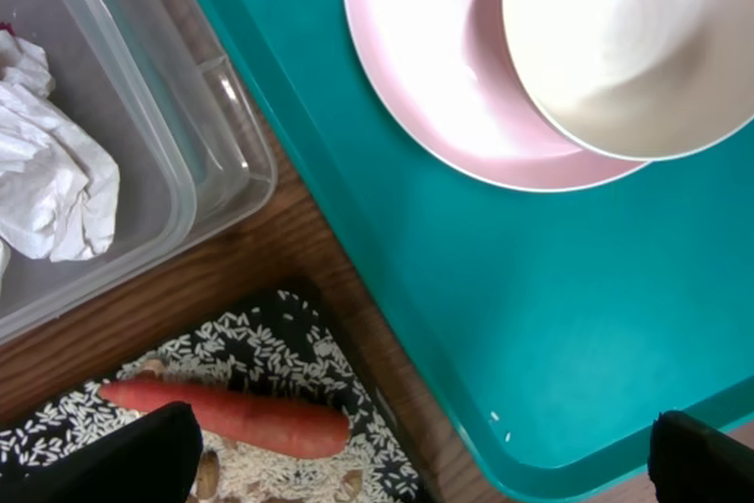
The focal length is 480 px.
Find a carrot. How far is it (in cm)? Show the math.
Location: (290, 427)
Endpoints: (99, 392), (347, 439)
Size in the image = √((347 − 99)² + (439 − 392)²) = 252 px
Physical size ≈ 13.1 cm
Distance from the camera = focal length × physical size / size in the image = 480 × 13.1 / 252 = 25.0 cm
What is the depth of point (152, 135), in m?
0.227
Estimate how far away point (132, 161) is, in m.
0.231
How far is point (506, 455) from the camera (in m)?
0.283
